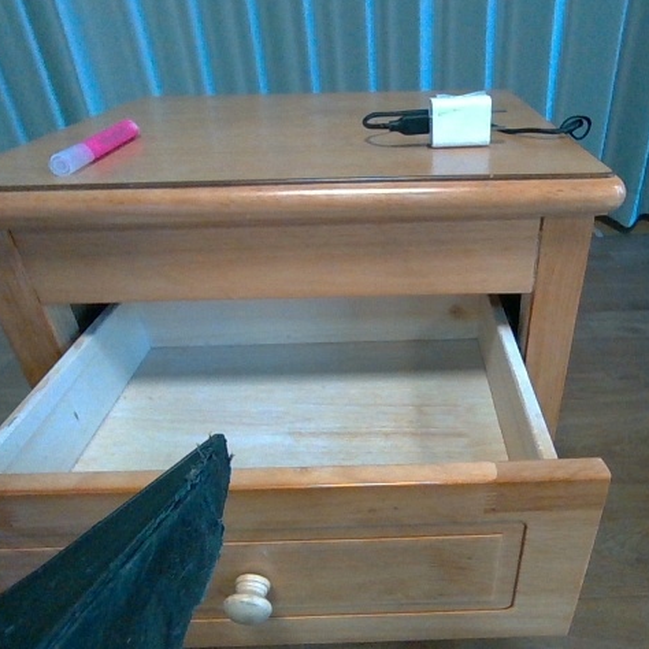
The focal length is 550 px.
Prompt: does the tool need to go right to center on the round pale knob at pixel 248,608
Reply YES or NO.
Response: NO

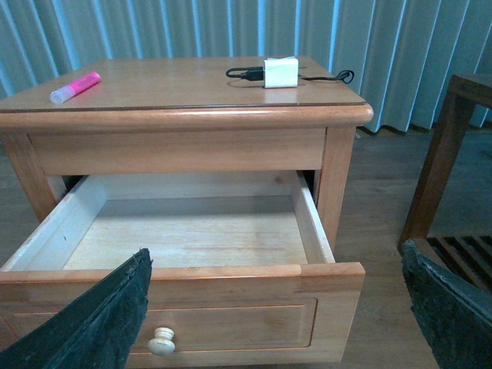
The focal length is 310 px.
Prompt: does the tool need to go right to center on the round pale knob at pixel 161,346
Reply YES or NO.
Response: NO

